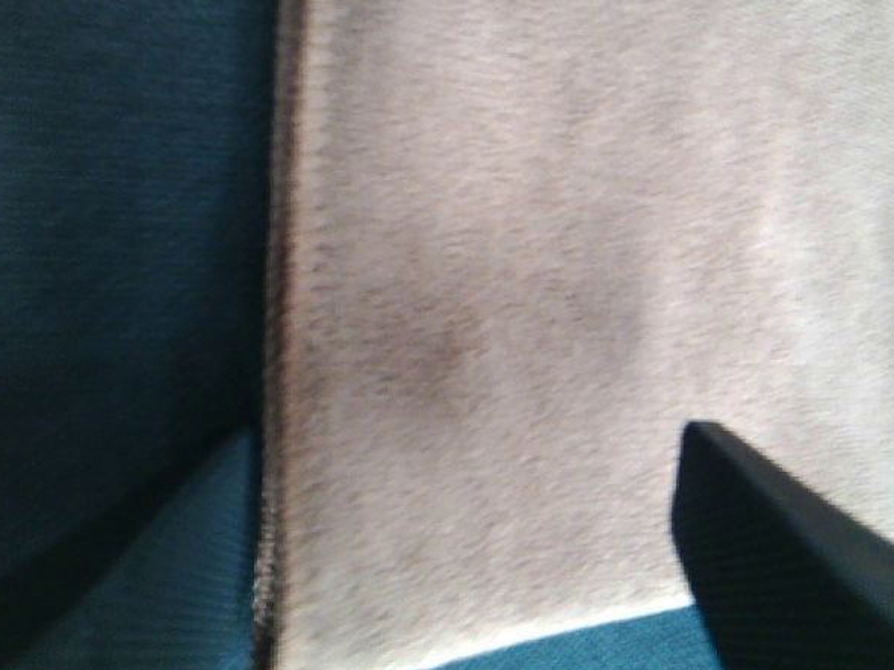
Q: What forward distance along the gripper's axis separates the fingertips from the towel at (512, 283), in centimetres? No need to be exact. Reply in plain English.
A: Along where the gripper points, the separation between its tips and the towel at (512, 283) is 2 cm.
